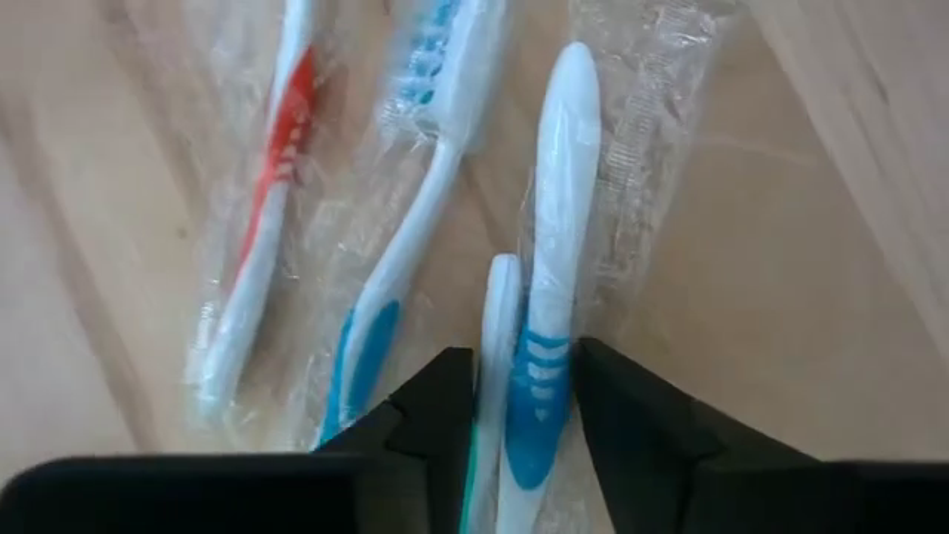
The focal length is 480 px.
Input: Which side edge of the image is the red grip at [289, 119] not close to, left or right?
Output: Right.
Input: With y growing downward, would a filter keeping objects whose y is greater than the y of the blue grip at [377, 344] keep the red grip at [289, 119]?
Output: No.
